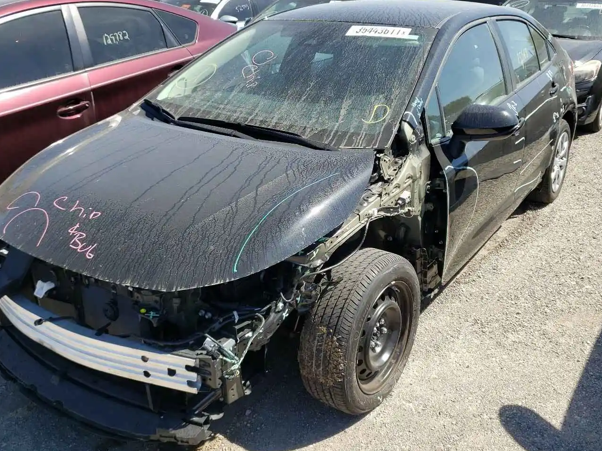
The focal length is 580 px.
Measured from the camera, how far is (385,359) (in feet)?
9.72

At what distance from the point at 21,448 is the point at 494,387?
92.2 inches

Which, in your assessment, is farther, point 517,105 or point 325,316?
point 517,105

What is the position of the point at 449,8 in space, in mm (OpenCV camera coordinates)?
(903, -1316, 3544)

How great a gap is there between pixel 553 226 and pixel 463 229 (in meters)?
2.00

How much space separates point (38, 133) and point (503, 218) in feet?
11.1

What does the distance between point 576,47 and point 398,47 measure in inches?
199

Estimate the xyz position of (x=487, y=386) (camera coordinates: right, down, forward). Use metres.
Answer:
(0.99, 0.85, 3.09)

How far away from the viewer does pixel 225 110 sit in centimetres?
322

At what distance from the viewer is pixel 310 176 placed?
256 cm

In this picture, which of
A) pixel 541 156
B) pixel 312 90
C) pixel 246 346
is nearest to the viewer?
pixel 246 346

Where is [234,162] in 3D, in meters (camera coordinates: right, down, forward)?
(-0.31, -0.29, 2.70)

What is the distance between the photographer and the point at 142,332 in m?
2.29

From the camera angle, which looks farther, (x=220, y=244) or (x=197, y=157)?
(x=197, y=157)

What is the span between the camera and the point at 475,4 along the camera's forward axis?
3841 millimetres

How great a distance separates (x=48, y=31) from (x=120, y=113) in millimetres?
1556

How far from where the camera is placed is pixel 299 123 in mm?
3003

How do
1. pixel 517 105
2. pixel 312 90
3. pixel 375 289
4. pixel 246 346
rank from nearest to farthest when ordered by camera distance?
pixel 246 346 < pixel 375 289 < pixel 312 90 < pixel 517 105

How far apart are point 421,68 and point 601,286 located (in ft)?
6.98

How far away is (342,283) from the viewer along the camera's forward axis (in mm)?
2565

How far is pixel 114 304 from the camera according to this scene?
2.38 metres

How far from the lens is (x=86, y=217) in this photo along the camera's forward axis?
244cm
